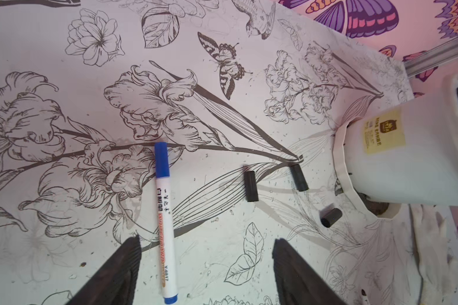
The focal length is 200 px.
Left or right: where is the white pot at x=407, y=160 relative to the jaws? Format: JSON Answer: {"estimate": "right"}
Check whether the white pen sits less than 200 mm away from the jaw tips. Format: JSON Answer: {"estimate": true}
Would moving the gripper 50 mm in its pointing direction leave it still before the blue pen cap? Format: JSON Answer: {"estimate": true}
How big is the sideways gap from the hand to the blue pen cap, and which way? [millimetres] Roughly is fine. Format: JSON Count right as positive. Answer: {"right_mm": -42}
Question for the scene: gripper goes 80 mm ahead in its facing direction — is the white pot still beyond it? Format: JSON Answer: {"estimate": true}
